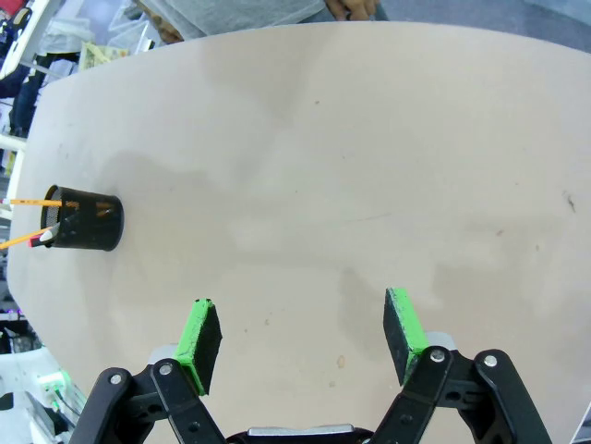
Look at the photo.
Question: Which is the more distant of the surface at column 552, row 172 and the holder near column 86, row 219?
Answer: The holder near column 86, row 219.

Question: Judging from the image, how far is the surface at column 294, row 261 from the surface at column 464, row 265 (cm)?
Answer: 14.2 centimeters.

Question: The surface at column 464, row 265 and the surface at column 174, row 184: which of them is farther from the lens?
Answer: The surface at column 174, row 184.

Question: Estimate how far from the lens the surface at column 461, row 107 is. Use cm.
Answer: 23.4 centimeters.

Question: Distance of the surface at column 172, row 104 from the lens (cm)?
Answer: 38.6 centimeters.

